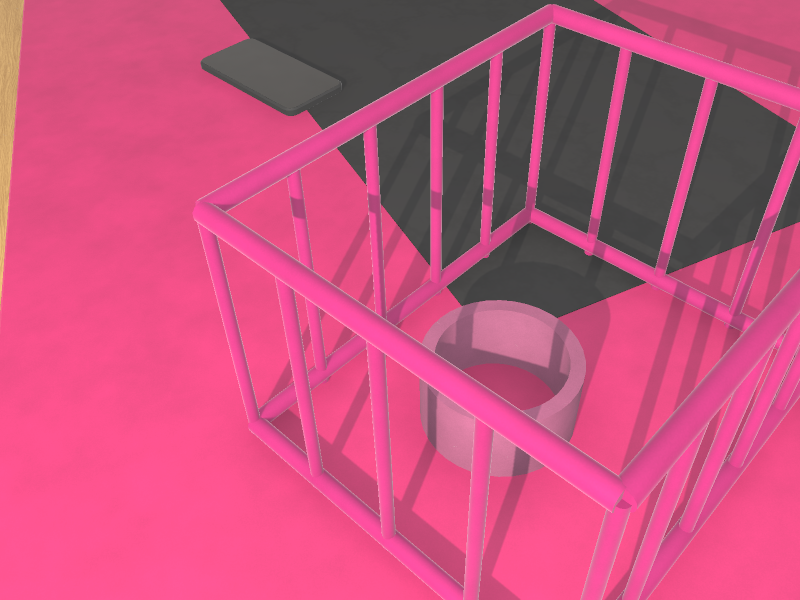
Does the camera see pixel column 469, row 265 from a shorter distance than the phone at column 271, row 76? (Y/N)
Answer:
Y
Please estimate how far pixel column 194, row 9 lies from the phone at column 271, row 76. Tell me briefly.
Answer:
Close to 20.3 cm.
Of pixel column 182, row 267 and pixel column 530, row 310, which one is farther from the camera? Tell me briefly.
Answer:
Probably pixel column 182, row 267.
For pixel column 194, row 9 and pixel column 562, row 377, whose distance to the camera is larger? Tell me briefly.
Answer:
The farther one is pixel column 194, row 9.
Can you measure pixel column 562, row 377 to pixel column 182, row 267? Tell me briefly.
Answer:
Somewhere around 28.7 cm.
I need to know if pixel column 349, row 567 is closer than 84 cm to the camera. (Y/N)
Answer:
Y
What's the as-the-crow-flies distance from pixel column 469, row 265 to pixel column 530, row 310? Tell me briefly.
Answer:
My estimate is 9.9 cm.
